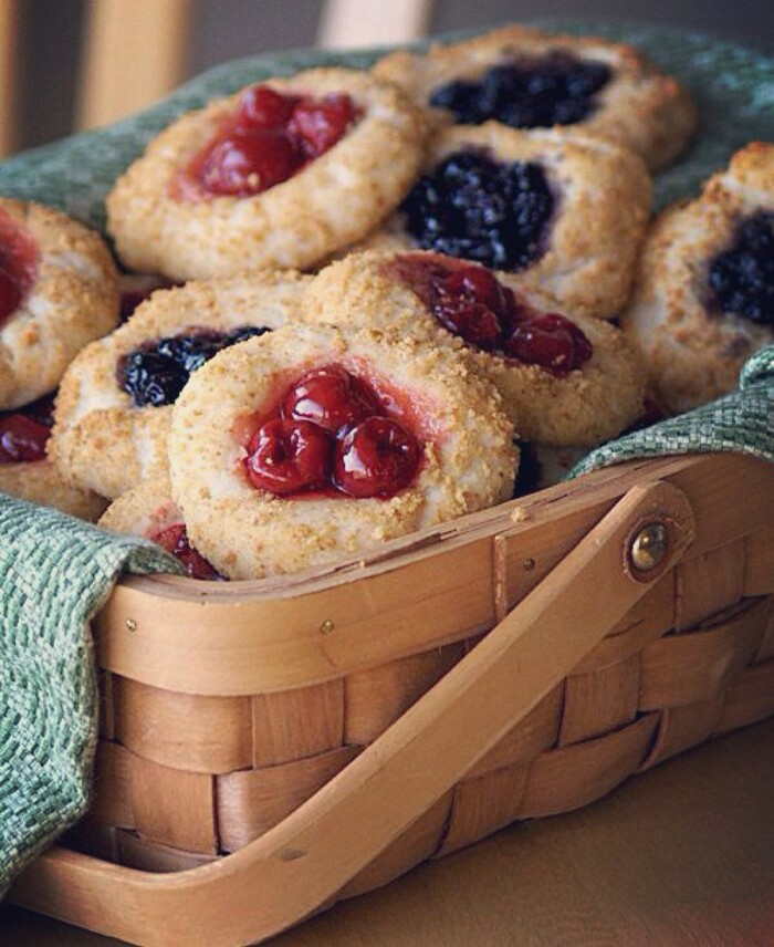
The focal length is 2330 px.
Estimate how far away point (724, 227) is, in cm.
50.8
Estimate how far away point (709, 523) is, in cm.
41.2
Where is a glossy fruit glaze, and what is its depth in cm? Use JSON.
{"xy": [493, 313], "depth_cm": 45.2}
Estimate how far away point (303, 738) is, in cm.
37.8
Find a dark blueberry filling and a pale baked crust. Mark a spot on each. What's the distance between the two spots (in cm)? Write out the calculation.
Dark blueberry filling: at (527, 93), depth ≈ 56.8 cm
Pale baked crust: at (342, 521), depth ≈ 40.0 cm
Difference in the image plane ≈ 10.9 cm
Depth difference = 56.8 - 40.0 = 16.8 cm
Straight-line distance = sqrt(difference in the image plane^2 + depth difference^2) = sqrt(10.9^2 + 16.8^2) = 20.0 cm
